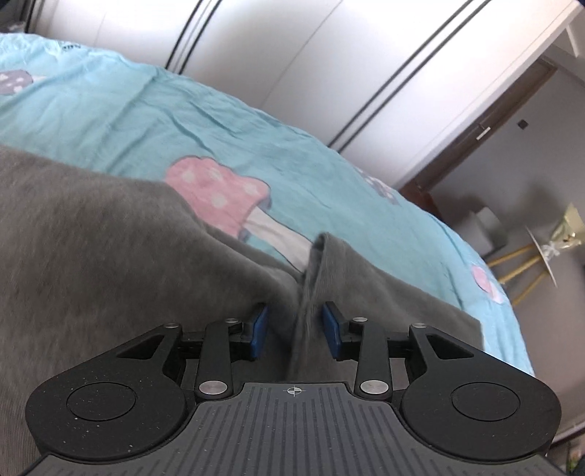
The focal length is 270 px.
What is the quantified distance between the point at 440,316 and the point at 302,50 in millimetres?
1141

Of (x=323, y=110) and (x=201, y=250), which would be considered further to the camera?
(x=323, y=110)

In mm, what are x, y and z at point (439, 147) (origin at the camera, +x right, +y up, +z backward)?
(831, 552, -1358)

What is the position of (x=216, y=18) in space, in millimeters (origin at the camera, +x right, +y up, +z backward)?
(-315, 895, -786)

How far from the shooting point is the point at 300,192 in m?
0.311

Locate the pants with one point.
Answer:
[318,278]

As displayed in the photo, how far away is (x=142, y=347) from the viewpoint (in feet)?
0.261

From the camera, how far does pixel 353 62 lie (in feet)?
3.279

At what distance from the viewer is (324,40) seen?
3.014ft

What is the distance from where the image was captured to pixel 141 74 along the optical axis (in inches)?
10.62

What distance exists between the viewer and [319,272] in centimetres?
17.4

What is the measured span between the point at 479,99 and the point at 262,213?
1541 mm

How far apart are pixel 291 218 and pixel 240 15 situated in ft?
3.435

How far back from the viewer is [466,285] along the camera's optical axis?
44.9 centimetres

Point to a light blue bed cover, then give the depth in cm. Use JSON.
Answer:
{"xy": [146, 117], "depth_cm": 22.9}

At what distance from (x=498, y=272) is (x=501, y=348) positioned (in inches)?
69.56

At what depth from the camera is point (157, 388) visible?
0.183 feet

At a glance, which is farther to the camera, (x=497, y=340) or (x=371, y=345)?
(x=497, y=340)

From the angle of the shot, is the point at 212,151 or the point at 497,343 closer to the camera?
the point at 212,151
